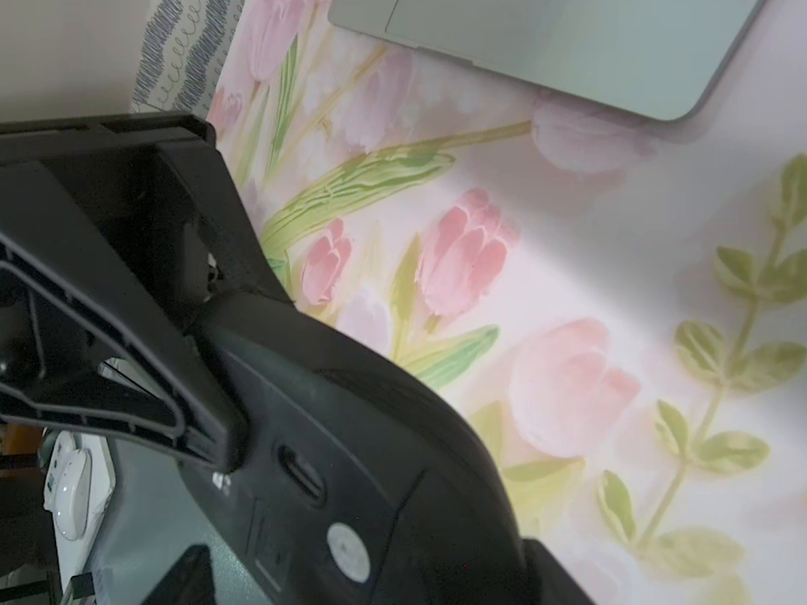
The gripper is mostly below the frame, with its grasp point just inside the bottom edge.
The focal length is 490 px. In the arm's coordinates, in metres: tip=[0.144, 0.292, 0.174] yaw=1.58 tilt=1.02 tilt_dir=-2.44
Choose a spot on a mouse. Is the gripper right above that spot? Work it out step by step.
Mouse: at (346, 471)
Where the gripper would land: (362, 570)
Gap right in the picture ≈ 0.009 m, ignoring height (the point only appears left of the landing spot because of the viewpoint)
Gap up in the picture ≈ 0.018 m
Picture right, in the arm's axes = (cos(yaw), sin(yaw)) = (cos(1.58), sin(1.58)) = (-0.009, 1.000)
Picture up, in the arm's axes = (-sin(yaw), cos(yaw)) = (-1.000, -0.009)
Move = gap right × picture right + gap up × picture up = 0.009 × (-0.009, 1.000) + 0.018 × (-1.000, -0.009) = (-0.018, 0.009) m
Goal = tip + move = (0.144, 0.292) + (-0.018, 0.009) = (0.126, 0.301) m
Length of the move = √((-0.018)² + 0.009²) = 0.02012 m
Lined up (within 0.02 m)? 0.02012 ≥ 0.02, so no
